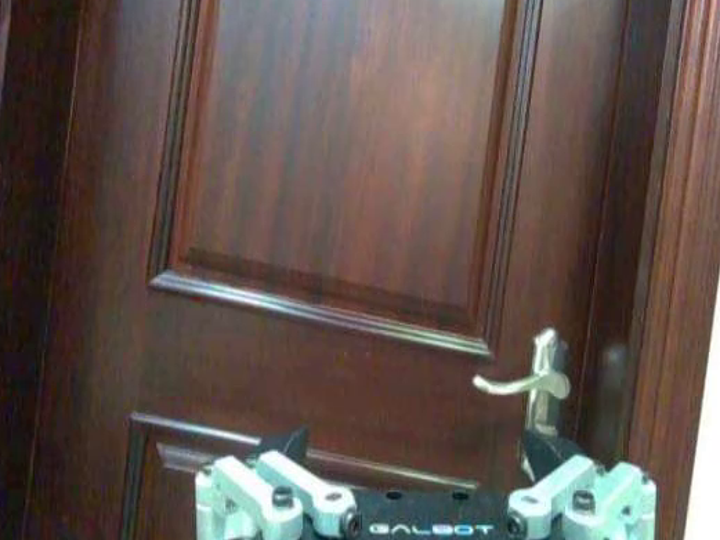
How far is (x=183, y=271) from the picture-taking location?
22.88 inches

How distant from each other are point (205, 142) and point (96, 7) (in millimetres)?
181

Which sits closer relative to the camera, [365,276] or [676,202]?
[676,202]

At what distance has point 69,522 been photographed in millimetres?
580

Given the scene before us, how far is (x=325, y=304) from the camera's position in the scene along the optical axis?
57.3cm

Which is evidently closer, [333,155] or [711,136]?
[711,136]

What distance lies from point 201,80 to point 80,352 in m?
0.297

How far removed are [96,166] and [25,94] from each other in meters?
0.088

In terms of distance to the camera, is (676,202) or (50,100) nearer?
(676,202)

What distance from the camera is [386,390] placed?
56.7 centimetres

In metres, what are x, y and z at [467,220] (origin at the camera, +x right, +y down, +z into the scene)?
(0.140, -0.048, 0.567)

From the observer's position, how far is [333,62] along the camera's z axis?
22.78 inches

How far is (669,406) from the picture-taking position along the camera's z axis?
436mm

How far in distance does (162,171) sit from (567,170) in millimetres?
518

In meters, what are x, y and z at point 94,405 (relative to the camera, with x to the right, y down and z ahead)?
(-0.332, 0.128, 0.580)

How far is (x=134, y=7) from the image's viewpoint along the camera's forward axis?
0.587 metres

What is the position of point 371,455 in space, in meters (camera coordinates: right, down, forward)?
(0.015, 0.178, 0.566)

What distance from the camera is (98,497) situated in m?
0.580

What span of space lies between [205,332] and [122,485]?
18.0 cm

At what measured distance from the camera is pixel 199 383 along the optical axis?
1.892 ft

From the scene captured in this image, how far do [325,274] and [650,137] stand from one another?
1.311 ft
